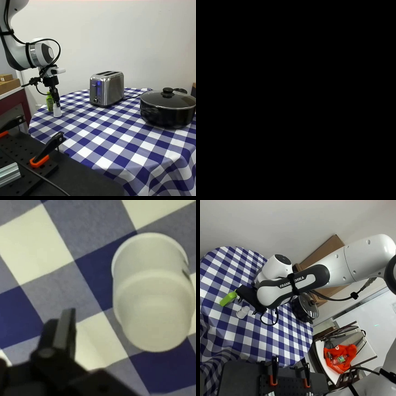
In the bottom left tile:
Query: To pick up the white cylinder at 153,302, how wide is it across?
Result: 0.040 meters
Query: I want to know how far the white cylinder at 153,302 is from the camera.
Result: About 0.146 meters.
